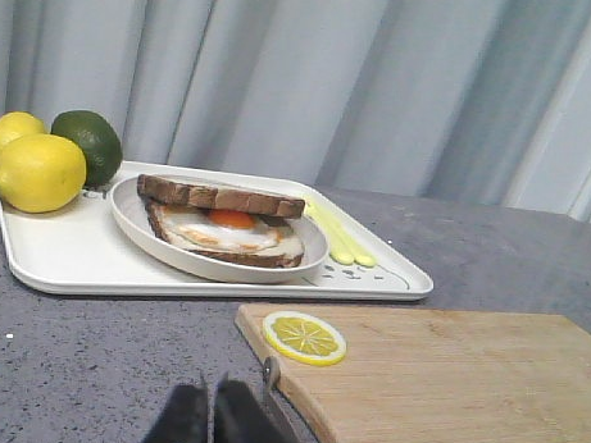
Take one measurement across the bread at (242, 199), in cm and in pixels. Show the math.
Actual size ≈ 15.2 cm
Edge pixels: (138, 186), (303, 208)
Size in pixels = √((303 − 138)² + (208 − 186)²) = 166 px
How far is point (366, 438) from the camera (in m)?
0.347
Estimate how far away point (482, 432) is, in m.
0.379
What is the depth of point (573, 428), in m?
0.406
